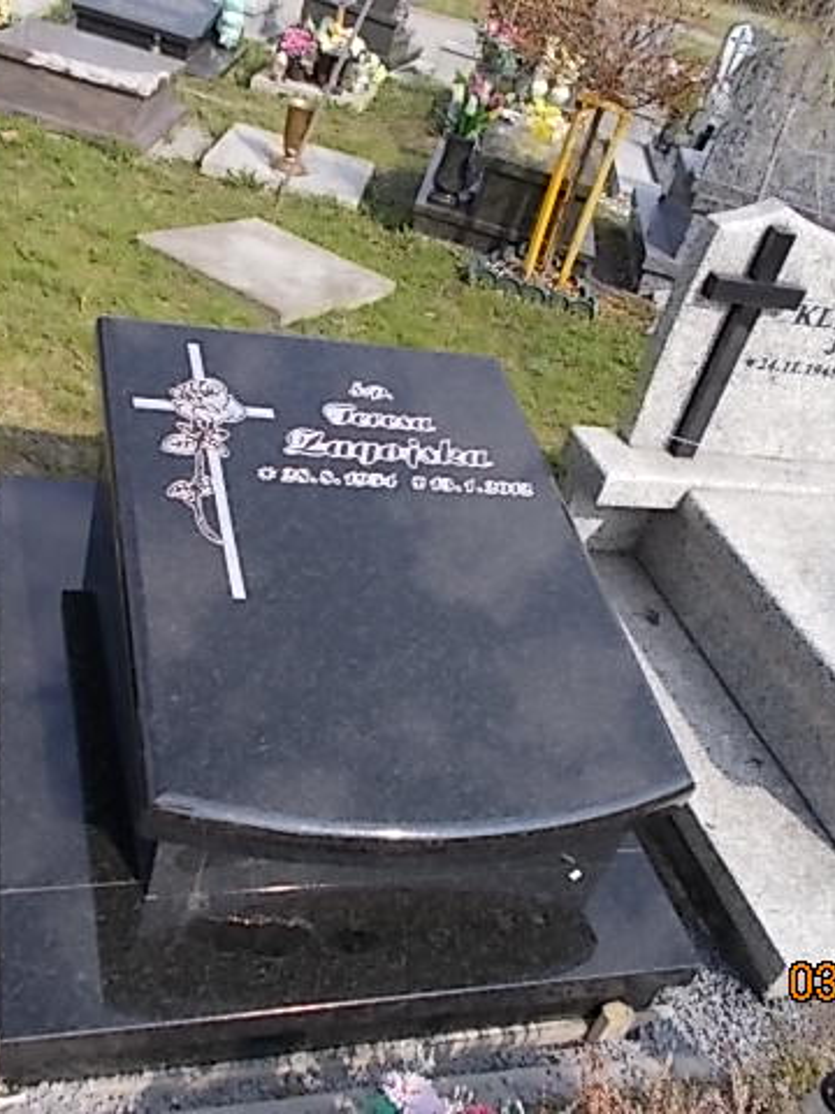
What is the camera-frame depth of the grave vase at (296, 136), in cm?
457.5
